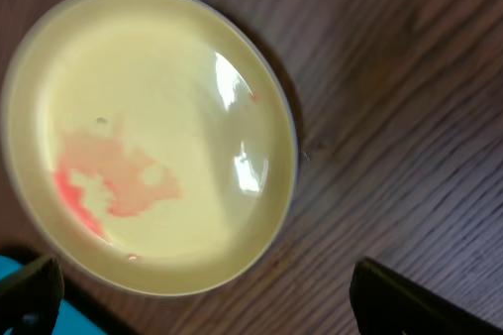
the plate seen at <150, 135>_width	17.7 cm
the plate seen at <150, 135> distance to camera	19.1 cm
